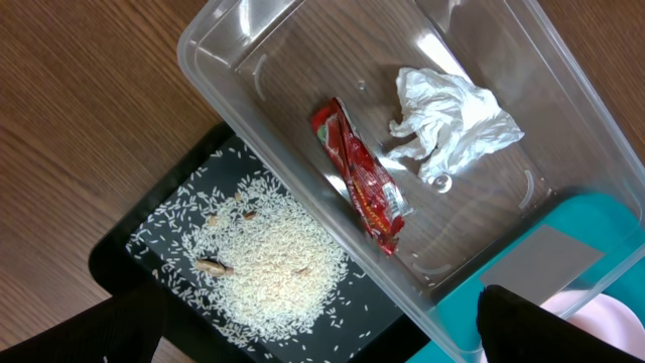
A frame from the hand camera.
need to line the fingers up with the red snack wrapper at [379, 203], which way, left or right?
right
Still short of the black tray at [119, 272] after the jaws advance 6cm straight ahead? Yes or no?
yes
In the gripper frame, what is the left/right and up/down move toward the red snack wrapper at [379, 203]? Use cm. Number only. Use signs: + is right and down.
(4.8, 6.9)
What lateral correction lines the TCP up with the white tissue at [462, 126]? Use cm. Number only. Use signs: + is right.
10.4
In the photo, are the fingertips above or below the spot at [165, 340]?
above
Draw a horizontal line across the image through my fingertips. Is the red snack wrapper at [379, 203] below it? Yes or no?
no
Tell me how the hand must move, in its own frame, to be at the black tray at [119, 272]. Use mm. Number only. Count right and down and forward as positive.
(-186, 131, 157)
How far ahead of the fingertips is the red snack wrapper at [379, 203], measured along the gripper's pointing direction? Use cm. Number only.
17.6
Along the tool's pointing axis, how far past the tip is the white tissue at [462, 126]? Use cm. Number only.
16.9
